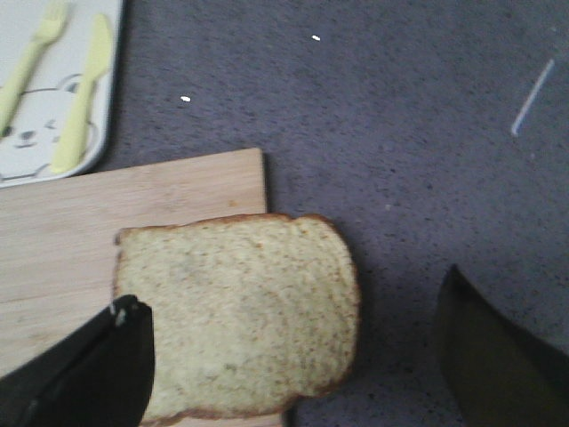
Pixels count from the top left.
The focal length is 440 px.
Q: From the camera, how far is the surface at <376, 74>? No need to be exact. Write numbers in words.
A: thirty-six centimetres
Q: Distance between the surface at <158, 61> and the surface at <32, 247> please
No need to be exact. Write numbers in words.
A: nineteen centimetres
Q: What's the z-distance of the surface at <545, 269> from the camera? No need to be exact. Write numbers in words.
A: twenty-seven centimetres
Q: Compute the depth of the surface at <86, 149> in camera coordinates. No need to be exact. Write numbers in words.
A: thirty-four centimetres
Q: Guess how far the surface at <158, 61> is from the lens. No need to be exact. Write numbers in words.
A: thirty-nine centimetres
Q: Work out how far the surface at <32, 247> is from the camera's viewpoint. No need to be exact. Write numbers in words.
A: thirty centimetres
